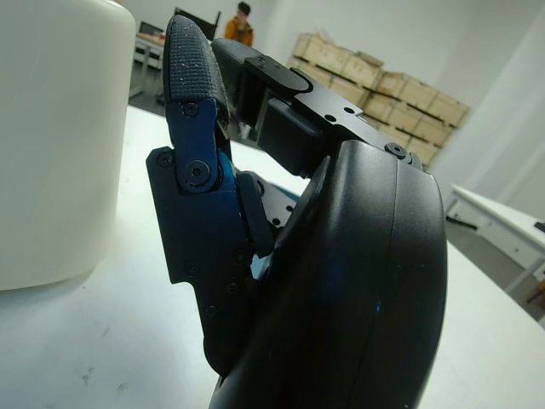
Give me the range from the camera to pixel (x=456, y=224).
A. 4.6 feet
B. 10.1 feet
Answer: B
Estimate the distance that separates pixel (x=501, y=68) and pixel (x=120, y=152).
A. 5.3 feet
B. 2.4 feet
C. 1.1 feet
D. 11.7 feet
Answer: D
depth of pixel (x=106, y=158)
A. 0.9 feet
B. 0.5 feet
Answer: B
Camera-to-pixel (x=501, y=68) range?
A. 14.7 feet
B. 8.0 feet
Answer: B
depth from camera for pixel (x=120, y=152)
A. 1.0 feet
B. 0.5 feet
Answer: B
